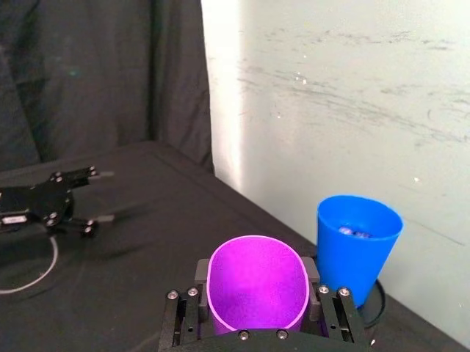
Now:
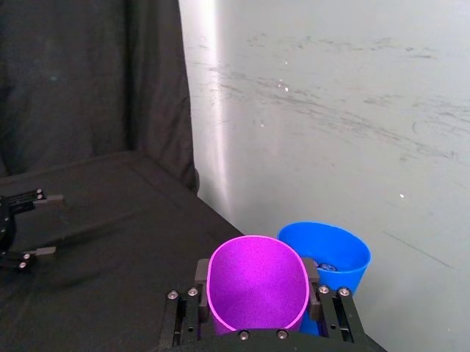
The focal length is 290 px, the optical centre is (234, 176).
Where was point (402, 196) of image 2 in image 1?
[416, 179]
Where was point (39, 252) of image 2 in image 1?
[101, 219]
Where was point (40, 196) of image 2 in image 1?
[93, 172]
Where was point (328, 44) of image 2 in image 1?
[347, 38]
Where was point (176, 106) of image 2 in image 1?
[196, 99]
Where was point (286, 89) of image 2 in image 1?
[304, 81]
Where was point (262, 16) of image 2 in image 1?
[281, 12]
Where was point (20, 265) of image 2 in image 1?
[86, 230]
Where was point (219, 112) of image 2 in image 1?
[235, 105]
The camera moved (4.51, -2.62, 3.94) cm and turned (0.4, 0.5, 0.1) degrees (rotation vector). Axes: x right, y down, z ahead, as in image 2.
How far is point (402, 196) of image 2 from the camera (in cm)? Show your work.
Match in image 1: (416, 179)
Lens distortion: small
Corrected for the turn = (416, 179) rotated by (-0.4, -0.5, -0.1) degrees = (413, 181)
Shift in y = 181 - 196 = -15 px
Pixels from centre = 181 - 176 = 5 px
Depth = (focal length * move down - pixels from centre * move ahead) / shift = (290 * (-2.62) - 5 * 3.94) / (-15) = (-759.8 - 19.7) / (-15) = -779.5 / (-15) = 52.0 cm
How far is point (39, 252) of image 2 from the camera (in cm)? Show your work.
Match in image 1: (101, 219)
Lens distortion: small
Corrected for the turn = (101, 219) rotated by (-0.4, -0.5, -0.1) degrees = (98, 221)
Shift in x = 98 - 39 = 59 px
Pixels from centre = 98 - 234 = -136 px
Depth = (focal length * move right - pixels from centre * move ahead) / shift = (290 * 4.51 - (-136) * 3.94) / 59 = (1307.9 - (-535.84)) / 59 = 1843.74 / 59 = 31.2 cm
